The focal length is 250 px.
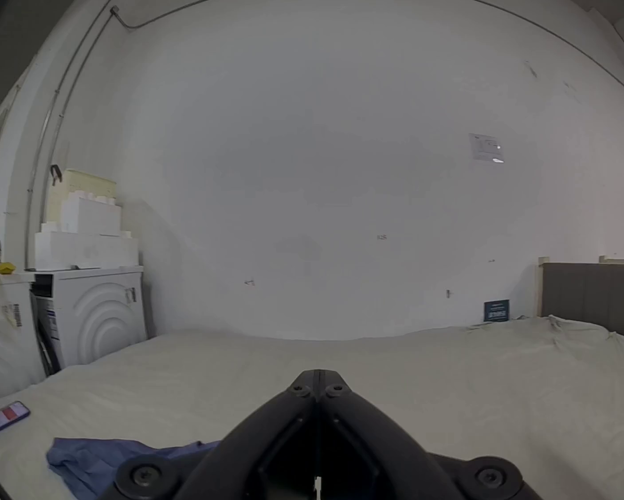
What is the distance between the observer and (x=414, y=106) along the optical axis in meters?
1.166

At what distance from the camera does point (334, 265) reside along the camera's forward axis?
116.6cm

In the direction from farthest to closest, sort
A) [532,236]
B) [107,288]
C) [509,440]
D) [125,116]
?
[125,116], [532,236], [107,288], [509,440]

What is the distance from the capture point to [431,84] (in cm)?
116.3

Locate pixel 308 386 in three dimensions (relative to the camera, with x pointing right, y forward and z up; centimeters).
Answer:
(-0.2, 9.2, -5.5)

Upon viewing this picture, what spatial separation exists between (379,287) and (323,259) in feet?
0.973

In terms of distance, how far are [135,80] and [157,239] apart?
1.359 metres

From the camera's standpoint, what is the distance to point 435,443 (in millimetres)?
339

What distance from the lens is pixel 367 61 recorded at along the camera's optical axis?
119.4 centimetres

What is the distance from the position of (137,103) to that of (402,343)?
2211 millimetres

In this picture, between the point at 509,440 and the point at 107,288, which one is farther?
the point at 107,288

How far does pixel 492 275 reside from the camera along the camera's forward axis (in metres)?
1.095

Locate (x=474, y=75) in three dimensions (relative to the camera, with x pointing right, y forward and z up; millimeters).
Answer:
(1026, 1141, 1143)

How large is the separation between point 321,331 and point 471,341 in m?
0.679

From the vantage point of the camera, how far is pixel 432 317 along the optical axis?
1.113m

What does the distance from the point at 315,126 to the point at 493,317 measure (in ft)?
4.512

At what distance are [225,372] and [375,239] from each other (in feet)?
2.795

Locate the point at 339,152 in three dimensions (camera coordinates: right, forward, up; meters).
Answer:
(0.133, 1.185, 0.486)

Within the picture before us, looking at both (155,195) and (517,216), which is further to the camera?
(155,195)

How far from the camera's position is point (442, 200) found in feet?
3.733

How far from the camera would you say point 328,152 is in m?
1.189

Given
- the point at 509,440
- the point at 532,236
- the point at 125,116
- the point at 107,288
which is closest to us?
the point at 509,440
